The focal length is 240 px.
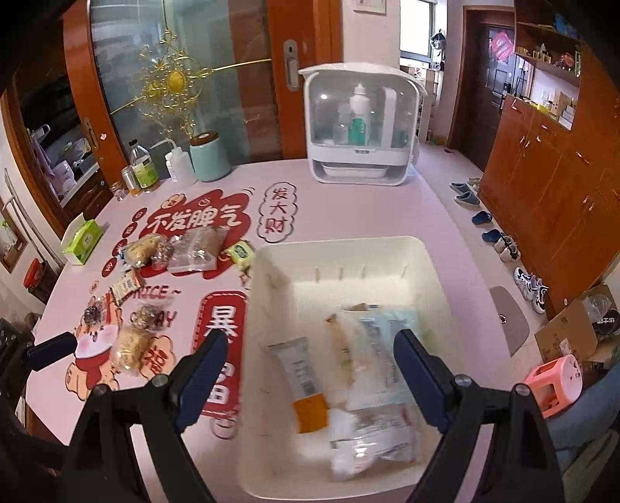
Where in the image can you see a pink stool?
(554, 383)

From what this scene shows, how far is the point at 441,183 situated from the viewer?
6.002 ft

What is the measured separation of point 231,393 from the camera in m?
0.274

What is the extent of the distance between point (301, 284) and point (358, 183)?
12.61 inches

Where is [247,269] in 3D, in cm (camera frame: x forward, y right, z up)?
(40.7, -11.1, -0.5)

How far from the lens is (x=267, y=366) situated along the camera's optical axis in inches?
11.16

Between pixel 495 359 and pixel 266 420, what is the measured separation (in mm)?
348

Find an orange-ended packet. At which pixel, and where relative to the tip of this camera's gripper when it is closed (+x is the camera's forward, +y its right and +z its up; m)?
(304,381), offset (0.137, -0.008, -0.105)

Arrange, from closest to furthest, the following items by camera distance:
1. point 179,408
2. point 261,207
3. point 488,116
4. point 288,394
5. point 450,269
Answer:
1. point 179,408
2. point 288,394
3. point 450,269
4. point 261,207
5. point 488,116

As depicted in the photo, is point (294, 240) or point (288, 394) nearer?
point (288, 394)

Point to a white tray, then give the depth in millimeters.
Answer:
[388,248], 331 millimeters

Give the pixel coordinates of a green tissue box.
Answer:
[83, 240]

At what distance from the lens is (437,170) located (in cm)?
199.2

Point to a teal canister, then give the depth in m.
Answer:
(207, 157), 0.554 m

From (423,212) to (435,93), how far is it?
109.84 inches

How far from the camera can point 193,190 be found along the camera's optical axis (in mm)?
598

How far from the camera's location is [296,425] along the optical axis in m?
0.244

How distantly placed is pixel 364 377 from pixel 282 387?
0.108m

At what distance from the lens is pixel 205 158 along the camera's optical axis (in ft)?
1.818

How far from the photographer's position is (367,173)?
0.525 meters

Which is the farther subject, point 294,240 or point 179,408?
point 294,240

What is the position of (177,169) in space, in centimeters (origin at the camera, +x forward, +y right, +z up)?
(56.9, -38.9, 28.2)
